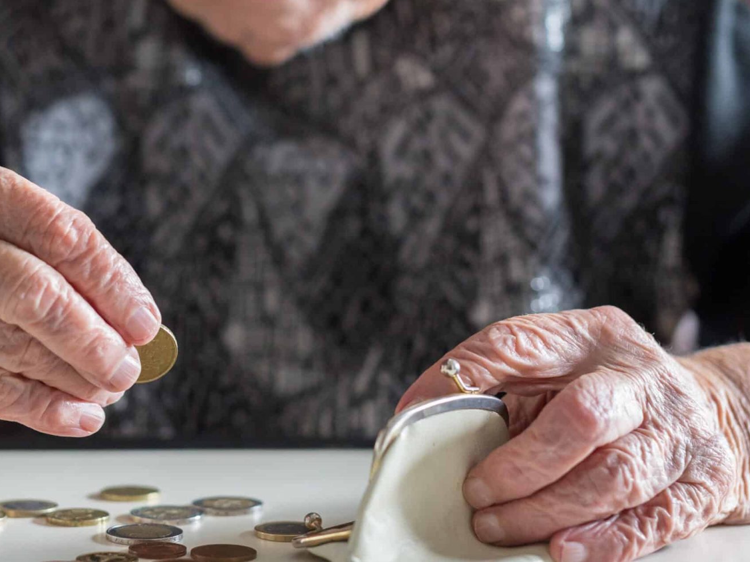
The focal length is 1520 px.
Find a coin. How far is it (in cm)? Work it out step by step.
Location: (144, 534)
Edges: (105, 534), (183, 533)
Size in pixels = sqrt((183 - 105)**2 + (534 - 533)**2) = 78 px
Physical size ~ 2.5 cm
Depth = focal length * physical size / size in pixels = 1520 * 2.5 / 78 = 48.7 cm
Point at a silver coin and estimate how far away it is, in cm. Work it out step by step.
Location: (167, 515)
Edges: (128, 513), (202, 513)
Size in pixels = 202 - 128 = 74 px
Physical size ~ 2.5 cm
Depth = focal length * physical size / size in pixels = 1520 * 2.5 / 74 = 51.4 cm
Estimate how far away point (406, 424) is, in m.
0.441
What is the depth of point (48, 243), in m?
0.463
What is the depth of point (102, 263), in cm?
46.3
